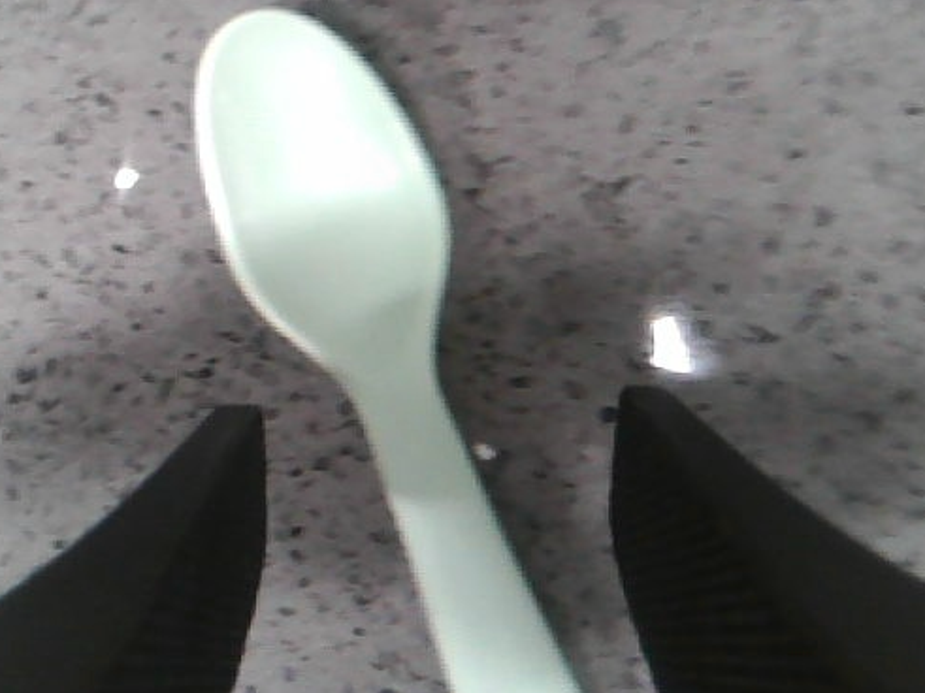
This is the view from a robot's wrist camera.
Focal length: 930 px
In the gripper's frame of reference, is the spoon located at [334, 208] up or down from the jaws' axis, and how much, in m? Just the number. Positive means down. -0.025
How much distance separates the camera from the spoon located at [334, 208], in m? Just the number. 0.134
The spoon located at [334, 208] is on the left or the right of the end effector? left
